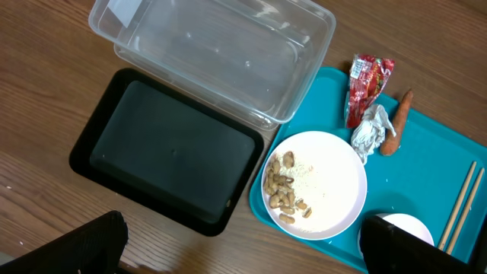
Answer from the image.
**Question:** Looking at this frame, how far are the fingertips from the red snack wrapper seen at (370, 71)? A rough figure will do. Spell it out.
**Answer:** forty-two centimetres

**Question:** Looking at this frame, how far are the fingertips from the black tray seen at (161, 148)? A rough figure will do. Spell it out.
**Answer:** thirty-six centimetres

